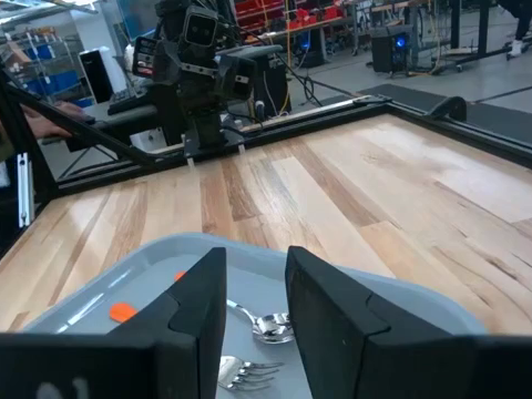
Input: Suppose you drive the end effector forward by 16cm. Would you still come up short of the fork?
A) Yes B) No
Output: B) No
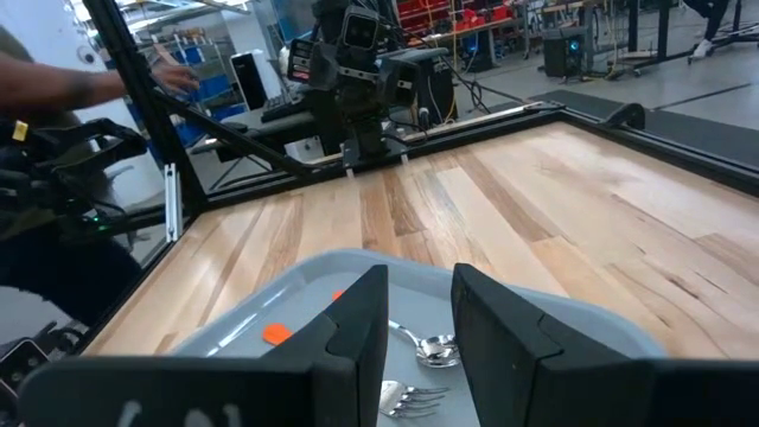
Input: Suppose you drive the end effector forward by 19cm. Would you still come up short of the fork?
A) No B) Yes
Output: A) No
